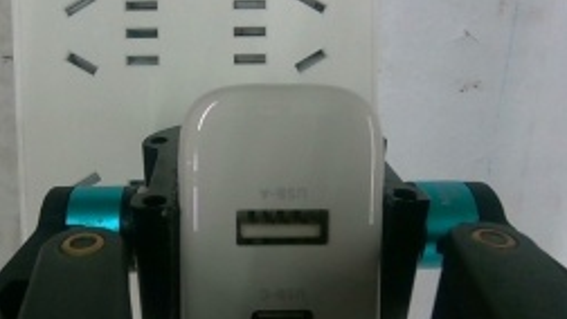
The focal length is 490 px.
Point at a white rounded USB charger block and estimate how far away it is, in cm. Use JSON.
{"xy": [280, 250], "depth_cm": 7.2}
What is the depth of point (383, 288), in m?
0.080
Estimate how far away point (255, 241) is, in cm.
7.2
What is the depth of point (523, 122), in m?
0.145
